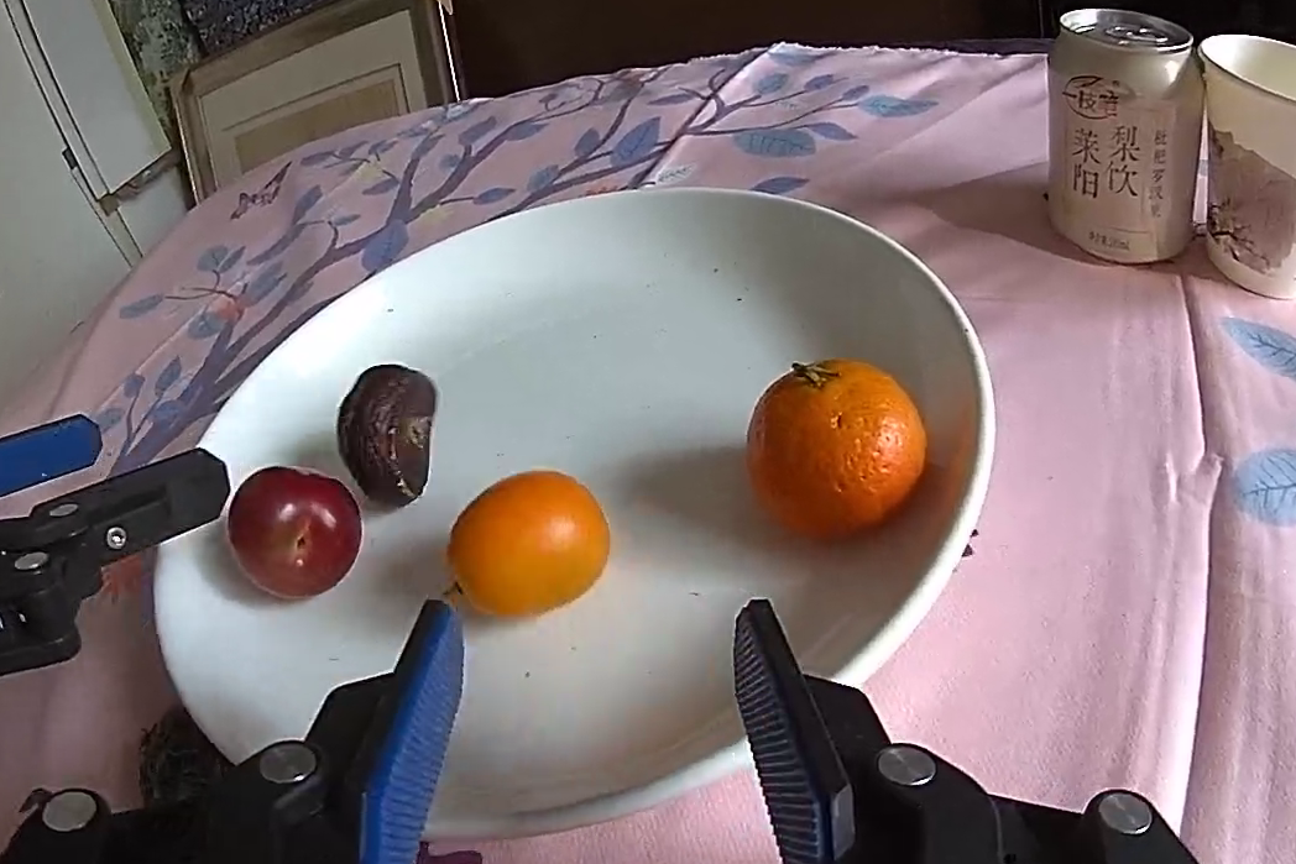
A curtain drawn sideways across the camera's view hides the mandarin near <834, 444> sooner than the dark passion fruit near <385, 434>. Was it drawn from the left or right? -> Right.
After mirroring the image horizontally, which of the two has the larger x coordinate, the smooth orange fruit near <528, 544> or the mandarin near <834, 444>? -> The smooth orange fruit.
